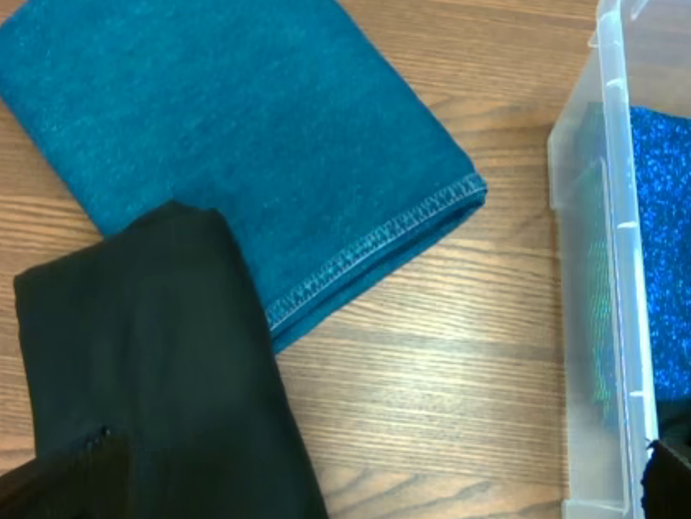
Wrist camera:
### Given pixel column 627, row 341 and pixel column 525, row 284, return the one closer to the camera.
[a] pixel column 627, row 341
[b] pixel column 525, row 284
[a]

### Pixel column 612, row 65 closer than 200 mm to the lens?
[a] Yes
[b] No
[b]

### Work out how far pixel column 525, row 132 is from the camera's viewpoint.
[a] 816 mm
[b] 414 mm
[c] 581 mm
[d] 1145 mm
[b]

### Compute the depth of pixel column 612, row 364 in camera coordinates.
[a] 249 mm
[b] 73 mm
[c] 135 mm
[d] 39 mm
[a]

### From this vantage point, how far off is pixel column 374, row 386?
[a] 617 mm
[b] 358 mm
[b]

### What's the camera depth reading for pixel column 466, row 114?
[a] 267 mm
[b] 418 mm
[b]

